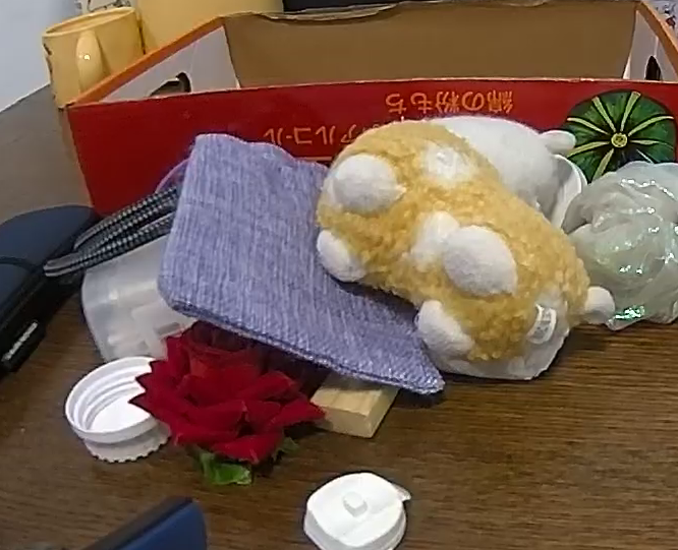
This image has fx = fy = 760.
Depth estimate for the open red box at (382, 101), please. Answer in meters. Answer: 0.345 m.
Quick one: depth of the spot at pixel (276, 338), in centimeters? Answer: 22.2 cm.
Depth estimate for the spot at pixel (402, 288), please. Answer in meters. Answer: 0.253 m.
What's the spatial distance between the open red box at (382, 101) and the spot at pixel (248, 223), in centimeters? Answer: 11.9 cm.
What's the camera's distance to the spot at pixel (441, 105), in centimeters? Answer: 33.8 cm.
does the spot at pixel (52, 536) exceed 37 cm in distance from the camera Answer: Nope.
